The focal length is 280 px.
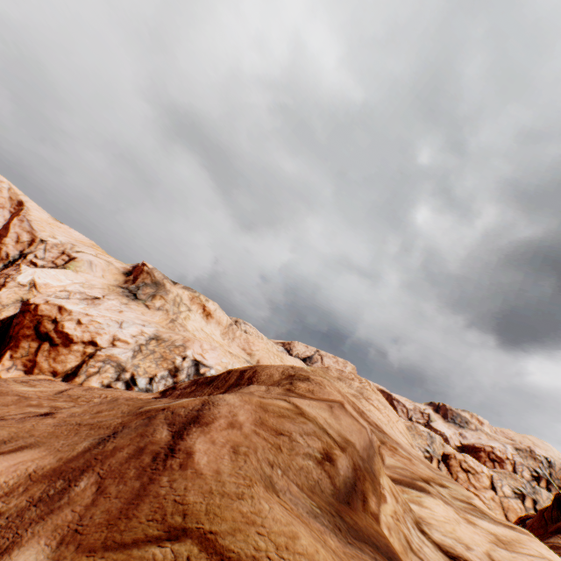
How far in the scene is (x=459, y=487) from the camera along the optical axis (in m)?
8.00

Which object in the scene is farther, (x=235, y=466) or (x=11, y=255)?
(x=11, y=255)

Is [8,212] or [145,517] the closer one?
[145,517]

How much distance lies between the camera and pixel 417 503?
20.7 feet

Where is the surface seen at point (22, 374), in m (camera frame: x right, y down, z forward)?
(-18.15, 6.62, 19.72)

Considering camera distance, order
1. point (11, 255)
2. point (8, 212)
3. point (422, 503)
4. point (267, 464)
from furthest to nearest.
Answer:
point (8, 212), point (11, 255), point (422, 503), point (267, 464)

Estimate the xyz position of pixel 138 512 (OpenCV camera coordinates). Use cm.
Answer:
(-165, 270, 327)

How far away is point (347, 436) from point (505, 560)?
135 inches

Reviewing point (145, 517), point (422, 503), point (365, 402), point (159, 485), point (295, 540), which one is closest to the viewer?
point (295, 540)

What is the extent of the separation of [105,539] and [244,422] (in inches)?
107

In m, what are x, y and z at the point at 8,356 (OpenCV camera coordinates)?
(-19.48, 5.43, 20.08)

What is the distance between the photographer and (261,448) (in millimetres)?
4695

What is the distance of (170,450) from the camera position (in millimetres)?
4316

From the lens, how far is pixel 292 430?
559 cm

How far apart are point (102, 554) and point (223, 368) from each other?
2351cm

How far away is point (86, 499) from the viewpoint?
11.8 ft

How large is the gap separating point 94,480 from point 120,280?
3680 cm

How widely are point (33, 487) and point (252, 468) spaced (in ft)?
9.38

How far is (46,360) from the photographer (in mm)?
20516

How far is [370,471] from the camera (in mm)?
5801

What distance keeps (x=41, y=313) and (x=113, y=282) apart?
14.3 m

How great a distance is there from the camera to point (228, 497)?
3283 mm

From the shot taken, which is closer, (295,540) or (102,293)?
(295,540)
